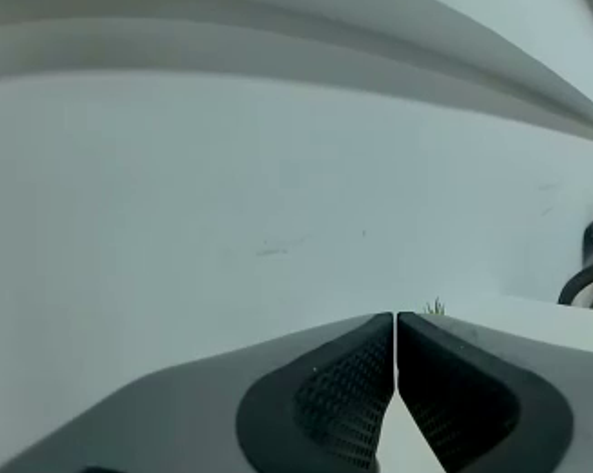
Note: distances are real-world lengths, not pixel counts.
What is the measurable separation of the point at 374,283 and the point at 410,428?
270 mm

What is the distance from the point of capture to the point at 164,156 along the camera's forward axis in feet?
1.344

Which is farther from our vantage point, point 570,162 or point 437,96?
point 570,162

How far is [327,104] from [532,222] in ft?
2.912

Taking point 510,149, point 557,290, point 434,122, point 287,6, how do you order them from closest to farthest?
point 287,6 → point 434,122 → point 510,149 → point 557,290

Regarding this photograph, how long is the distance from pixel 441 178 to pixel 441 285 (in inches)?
10.60

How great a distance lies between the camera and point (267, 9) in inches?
16.53

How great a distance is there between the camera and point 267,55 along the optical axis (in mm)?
436

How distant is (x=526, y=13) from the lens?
19.27 inches

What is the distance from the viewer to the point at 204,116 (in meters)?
0.420

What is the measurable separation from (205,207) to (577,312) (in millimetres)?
838

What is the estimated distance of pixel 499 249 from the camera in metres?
0.692

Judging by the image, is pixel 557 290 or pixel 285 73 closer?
pixel 285 73

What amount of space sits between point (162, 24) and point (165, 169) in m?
0.239

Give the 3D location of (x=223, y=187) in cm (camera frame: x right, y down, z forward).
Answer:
(-11.5, -7.4, 44.1)

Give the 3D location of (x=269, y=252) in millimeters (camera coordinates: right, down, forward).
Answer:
(-45, 27, 472)

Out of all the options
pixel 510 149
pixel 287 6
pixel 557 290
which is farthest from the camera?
pixel 557 290

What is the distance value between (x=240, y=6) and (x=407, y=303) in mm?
683

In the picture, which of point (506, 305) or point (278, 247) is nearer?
point (278, 247)

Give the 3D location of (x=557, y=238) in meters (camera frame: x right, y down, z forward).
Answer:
(1.134, 0.062, 0.864)

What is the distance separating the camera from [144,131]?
39.6 centimetres

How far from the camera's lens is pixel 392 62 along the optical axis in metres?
0.517

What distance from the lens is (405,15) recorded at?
42.0cm
